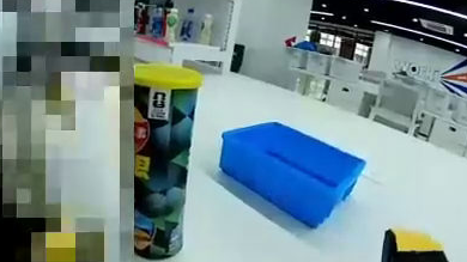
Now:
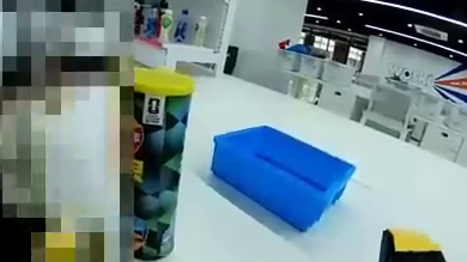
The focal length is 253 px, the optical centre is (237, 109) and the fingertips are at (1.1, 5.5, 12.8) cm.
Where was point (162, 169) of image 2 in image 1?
[169, 165]
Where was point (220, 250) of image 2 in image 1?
[230, 248]
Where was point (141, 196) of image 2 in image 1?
[148, 194]
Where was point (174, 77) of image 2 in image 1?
[180, 71]
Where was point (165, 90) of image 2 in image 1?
[171, 84]
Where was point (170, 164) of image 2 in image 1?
[178, 160]
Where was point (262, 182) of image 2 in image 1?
[272, 179]
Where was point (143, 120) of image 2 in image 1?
[148, 114]
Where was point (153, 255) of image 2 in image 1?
[161, 254]
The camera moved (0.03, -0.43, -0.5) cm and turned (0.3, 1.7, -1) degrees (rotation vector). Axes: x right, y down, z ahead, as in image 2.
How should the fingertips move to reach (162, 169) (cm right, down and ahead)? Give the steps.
Match in image 1: (169, 165)
Lens distortion: small
Without the rotation = (169, 165) rotated by (-0.3, -1.7, 1) degrees = (160, 166)
Disparity in y = 166 − 169 = -3 px, too small to triangulate
Estimated depth ≈ 21.3 cm
Right of the camera ≈ -6.7 cm
Down from the camera ≈ 5.3 cm
From the fingertips = (right, down, depth) − fingertips = (-6.7, 5.3, 21.3) − (1.1, 5.5, 12.8) = (-7.8, -0.2, 8.5) cm
If I closed now, would that point be between the fingertips? no
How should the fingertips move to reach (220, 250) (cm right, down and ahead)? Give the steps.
Match in image 1: (230, 248)
Lens distortion: too large to triangulate
Estimated depth ≈ 28.9 cm
Right of the camera ≈ -2.2 cm
Down from the camera ≈ 18.2 cm
From the fingertips = (right, down, depth) − fingertips = (-2.2, 18.2, 28.9) − (1.1, 5.5, 12.8) = (-3.3, 12.7, 16.1) cm
If I closed now, would that point be between the fingertips? no
